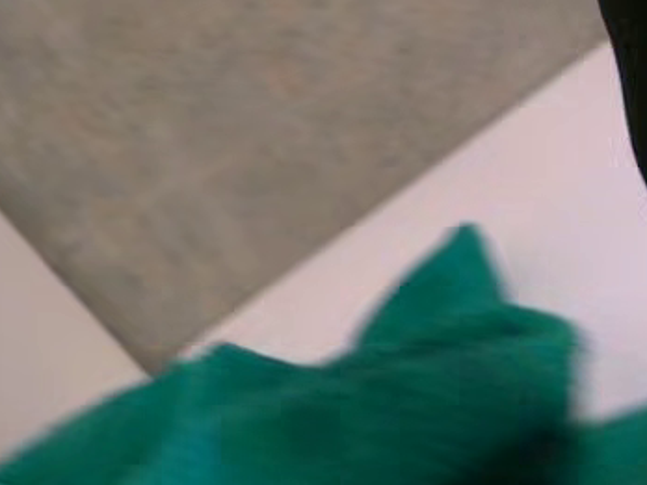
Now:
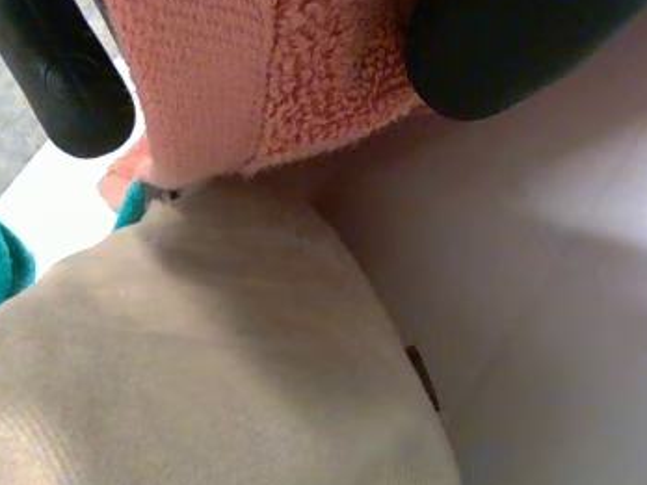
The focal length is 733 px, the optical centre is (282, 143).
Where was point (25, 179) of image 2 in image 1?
[435, 183]
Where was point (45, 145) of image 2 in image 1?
[458, 154]
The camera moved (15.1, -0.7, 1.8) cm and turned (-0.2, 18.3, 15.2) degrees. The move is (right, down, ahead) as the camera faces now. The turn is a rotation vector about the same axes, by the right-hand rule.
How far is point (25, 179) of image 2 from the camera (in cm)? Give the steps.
In image 1: (435, 183)
Lens distortion: small
With the camera's turn undone = (435, 183) rotated by (0.2, -18.3, -15.2) degrees = (206, 170)
Shift in x = 206 - 25 = 181 px
Pixels from centre = 206 - 282 = -76 px
Depth = (focal length × move right - pixels from centre × move ahead) / shift = (733 × 15.1 - (-76) × 1.8) / 181 = (11068.3 - (-136.8)) / 181 = 11205.1 / 181 = 61.9 cm
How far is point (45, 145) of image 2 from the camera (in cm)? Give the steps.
In image 1: (458, 154)
Lens distortion: small
With the camera's turn undone = (458, 154) rotated by (0.2, -18.3, -15.2) degrees = (220, 136)
Shift in x = 220 - 45 = 175 px
Pixels from centre = 220 - 282 = -62 px
Depth = (focal length × move right - pixels from centre × move ahead) / shift = (733 × 15.1 - (-62) × 1.8) / 175 = (11068.3 - (-111.6)) / 175 = 11179.9 / 175 = 63.9 cm
